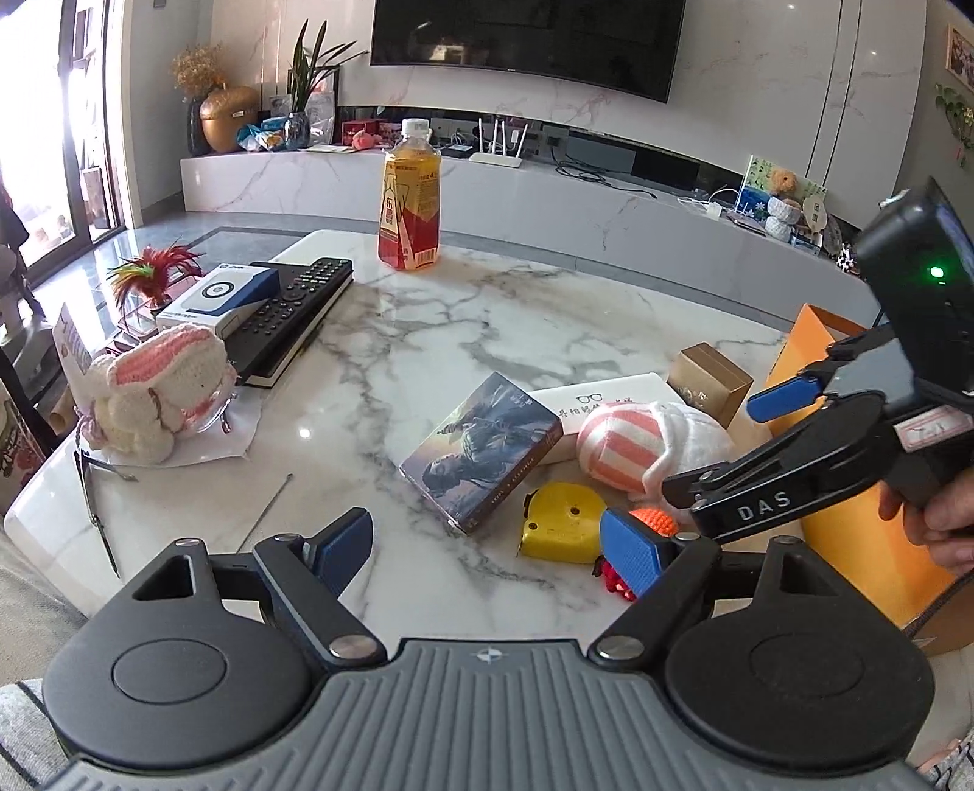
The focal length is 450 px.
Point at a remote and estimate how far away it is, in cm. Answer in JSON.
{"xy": [292, 310], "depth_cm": 37.6}
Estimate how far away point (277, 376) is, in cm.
34.5
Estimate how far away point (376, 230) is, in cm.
170.2
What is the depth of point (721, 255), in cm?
153.3
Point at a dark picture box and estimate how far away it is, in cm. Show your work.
Pixel: (480, 450)
Endpoints: (431, 503), (534, 398)
Size in the image = √((534 − 431)² + (503 − 398)²) = 147 px
Actual size ≈ 8.7 cm
Depth = focal length × actual size ÷ size in the image = 450 × 8.7 ÷ 147 = 26.6 cm
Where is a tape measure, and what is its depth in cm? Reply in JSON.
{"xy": [562, 526], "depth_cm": 25.2}
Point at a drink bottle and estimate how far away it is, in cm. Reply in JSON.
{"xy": [411, 201], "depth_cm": 46.4}
